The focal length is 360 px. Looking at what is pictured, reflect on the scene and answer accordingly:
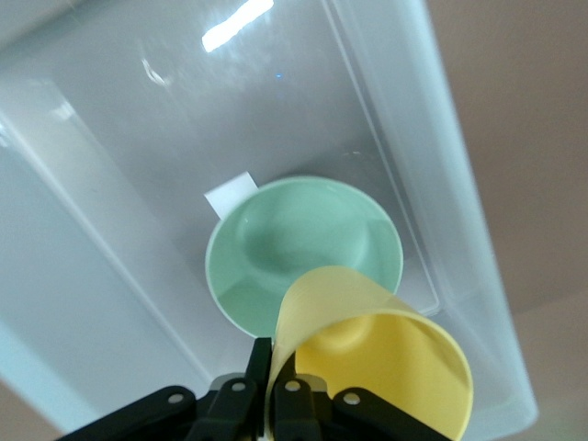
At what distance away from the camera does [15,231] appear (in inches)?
9.58

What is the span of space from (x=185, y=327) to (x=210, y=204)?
10.7 cm

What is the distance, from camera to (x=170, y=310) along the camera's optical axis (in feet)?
0.891

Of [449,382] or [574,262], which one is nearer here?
[449,382]

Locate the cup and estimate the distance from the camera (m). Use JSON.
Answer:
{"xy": [394, 367], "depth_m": 0.206}

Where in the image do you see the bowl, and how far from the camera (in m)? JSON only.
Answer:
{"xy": [294, 247], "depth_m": 0.252}

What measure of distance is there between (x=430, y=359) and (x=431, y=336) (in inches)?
0.61

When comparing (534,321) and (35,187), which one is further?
(534,321)

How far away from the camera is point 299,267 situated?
257mm

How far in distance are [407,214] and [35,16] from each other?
0.811 feet

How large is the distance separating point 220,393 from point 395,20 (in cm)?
20.1

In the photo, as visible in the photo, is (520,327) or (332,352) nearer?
(332,352)

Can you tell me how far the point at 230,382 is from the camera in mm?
120

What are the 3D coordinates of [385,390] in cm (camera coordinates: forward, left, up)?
(20.1, -5.0, -9.4)

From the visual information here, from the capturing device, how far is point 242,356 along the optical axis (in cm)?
29.1

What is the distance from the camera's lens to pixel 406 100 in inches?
8.36

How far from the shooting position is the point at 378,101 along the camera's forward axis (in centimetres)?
21.3

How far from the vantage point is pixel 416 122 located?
218 millimetres

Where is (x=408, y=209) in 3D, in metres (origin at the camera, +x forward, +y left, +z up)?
(0.245, -0.077, 0.011)
